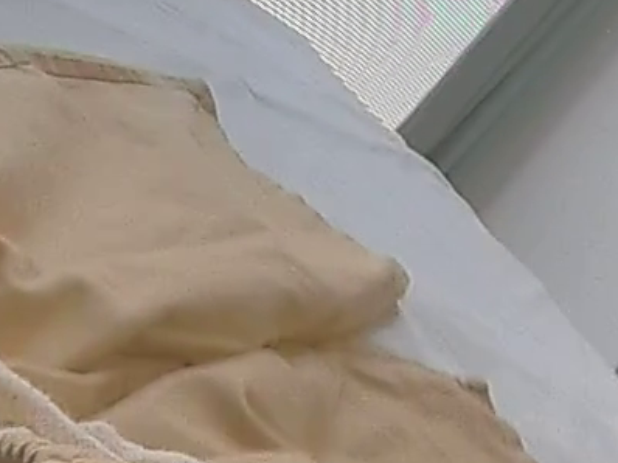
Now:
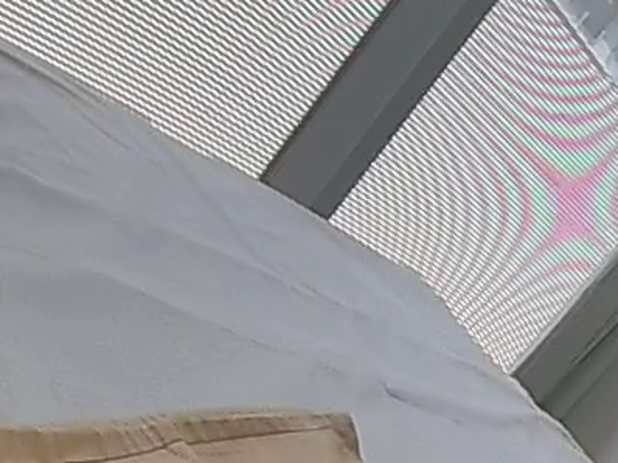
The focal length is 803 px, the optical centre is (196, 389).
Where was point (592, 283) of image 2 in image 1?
[468, 50]
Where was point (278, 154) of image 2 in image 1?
out of view
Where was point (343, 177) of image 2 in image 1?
out of view
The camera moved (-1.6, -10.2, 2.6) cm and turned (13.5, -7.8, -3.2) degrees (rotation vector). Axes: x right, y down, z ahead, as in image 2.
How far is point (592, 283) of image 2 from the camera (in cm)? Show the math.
Same point in image 1: (468, 50)
Lens distortion: too large to triangulate
Estimated depth ≈ 206.2 cm
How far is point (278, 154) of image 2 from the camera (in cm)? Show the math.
Same point in image 1: out of view, so can't triangulate
Estimated depth ≈ 158.7 cm
